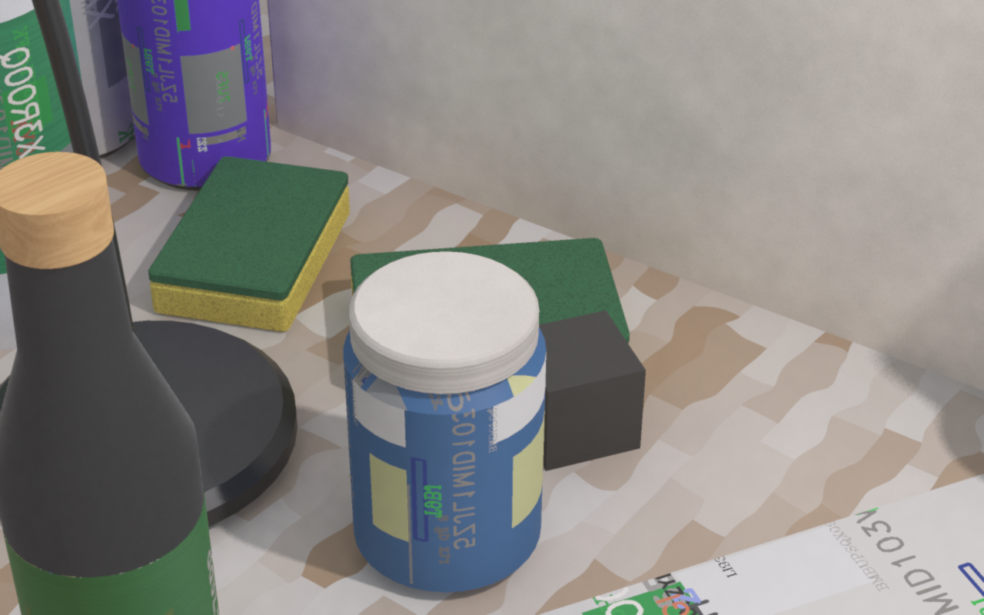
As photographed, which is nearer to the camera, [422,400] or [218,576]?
[422,400]

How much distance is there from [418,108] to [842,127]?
0.22 metres

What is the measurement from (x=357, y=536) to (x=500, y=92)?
24.7 centimetres

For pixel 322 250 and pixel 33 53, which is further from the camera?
pixel 322 250

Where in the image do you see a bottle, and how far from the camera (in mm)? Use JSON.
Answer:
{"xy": [90, 418], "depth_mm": 500}

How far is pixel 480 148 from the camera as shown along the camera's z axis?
0.86 meters

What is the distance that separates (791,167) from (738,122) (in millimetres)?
29

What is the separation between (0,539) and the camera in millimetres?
697

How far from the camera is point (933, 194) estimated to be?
2.407 feet

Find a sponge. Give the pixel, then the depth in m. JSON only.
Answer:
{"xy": [250, 244], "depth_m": 0.812}

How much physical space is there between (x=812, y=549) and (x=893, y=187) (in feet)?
0.51

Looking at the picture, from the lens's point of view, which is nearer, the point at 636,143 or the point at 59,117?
the point at 59,117

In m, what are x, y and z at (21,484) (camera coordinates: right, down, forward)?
(-0.132, 0.050, 0.510)

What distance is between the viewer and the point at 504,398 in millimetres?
621

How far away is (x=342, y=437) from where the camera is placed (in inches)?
29.33

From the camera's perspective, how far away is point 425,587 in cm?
66.7

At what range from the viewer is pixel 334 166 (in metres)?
0.91

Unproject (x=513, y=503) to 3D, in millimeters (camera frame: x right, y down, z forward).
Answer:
(8, 71, 654)

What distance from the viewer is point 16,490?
0.51 metres
